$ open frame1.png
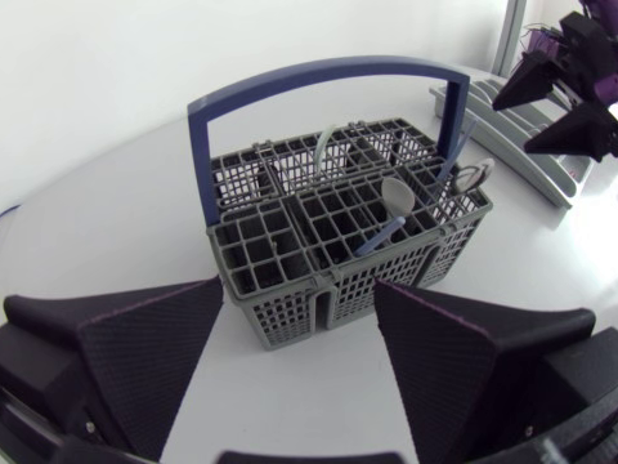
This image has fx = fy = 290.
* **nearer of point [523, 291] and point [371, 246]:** Point [371, 246]
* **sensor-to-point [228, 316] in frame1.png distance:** 28 centimeters
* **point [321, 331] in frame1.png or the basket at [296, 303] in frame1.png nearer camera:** The basket at [296, 303] in frame1.png
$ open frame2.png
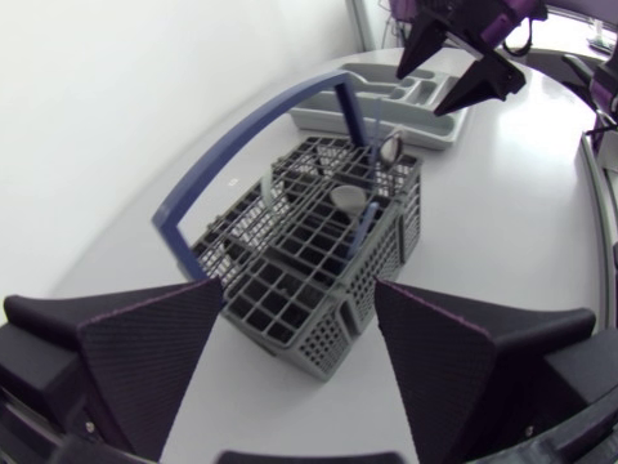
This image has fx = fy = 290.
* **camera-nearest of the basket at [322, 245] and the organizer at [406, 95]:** The basket
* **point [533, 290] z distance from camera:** 25 centimeters
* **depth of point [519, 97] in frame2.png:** 49 centimeters
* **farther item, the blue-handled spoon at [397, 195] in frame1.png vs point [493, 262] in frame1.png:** Point [493, 262] in frame1.png
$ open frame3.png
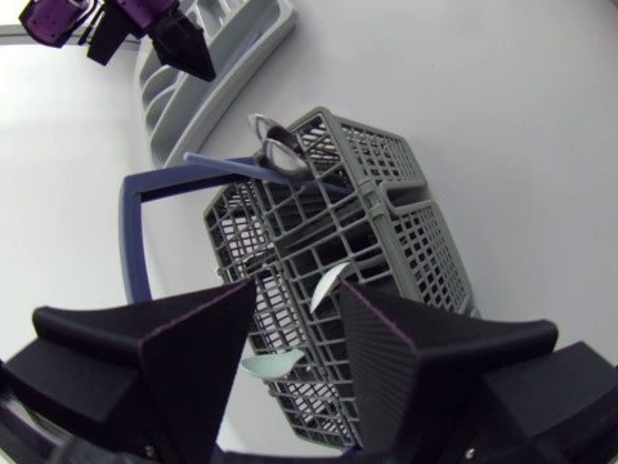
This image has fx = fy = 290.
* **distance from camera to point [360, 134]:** 17 centimeters
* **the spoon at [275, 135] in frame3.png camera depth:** 15 centimeters
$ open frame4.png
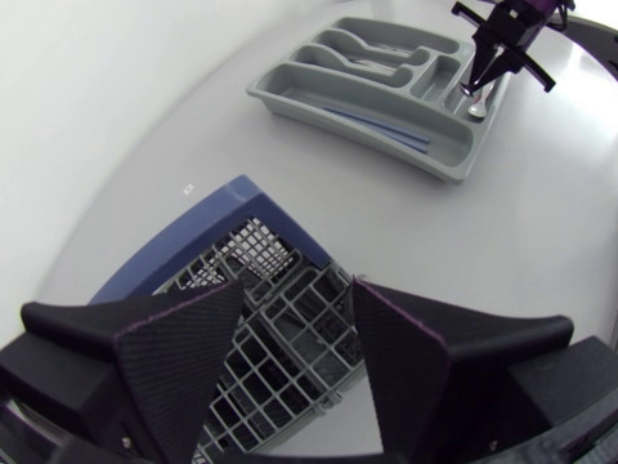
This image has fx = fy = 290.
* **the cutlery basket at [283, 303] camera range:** 18 centimeters
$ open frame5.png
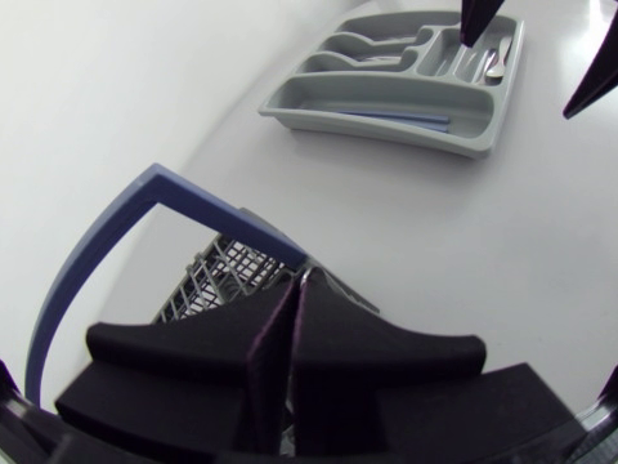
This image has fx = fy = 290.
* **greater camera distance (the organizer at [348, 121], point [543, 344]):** The organizer at [348, 121]
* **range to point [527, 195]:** 20 centimeters
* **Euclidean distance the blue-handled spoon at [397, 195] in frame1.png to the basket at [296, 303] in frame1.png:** 11 centimeters
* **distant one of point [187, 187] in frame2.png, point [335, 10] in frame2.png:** Point [335, 10] in frame2.png
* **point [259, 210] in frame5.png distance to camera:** 40 centimeters
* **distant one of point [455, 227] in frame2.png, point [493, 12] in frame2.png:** Point [455, 227] in frame2.png
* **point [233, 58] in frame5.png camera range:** 65 centimeters
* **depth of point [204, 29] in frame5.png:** 57 centimeters
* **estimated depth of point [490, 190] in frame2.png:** 36 centimeters
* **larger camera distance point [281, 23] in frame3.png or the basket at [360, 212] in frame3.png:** Point [281, 23] in frame3.png
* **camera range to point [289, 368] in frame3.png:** 16 centimeters
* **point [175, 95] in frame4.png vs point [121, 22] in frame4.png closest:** Point [121, 22] in frame4.png
